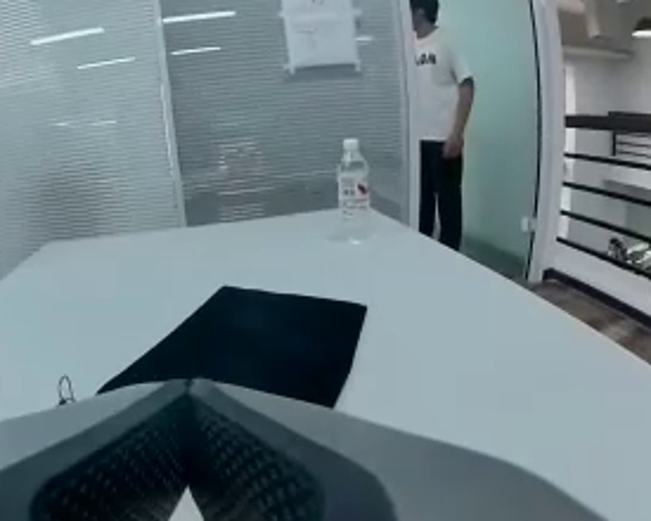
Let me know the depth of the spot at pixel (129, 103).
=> 1.18m
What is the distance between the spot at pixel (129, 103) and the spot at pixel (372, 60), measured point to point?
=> 1.07m
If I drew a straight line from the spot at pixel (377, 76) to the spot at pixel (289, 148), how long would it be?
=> 0.51m
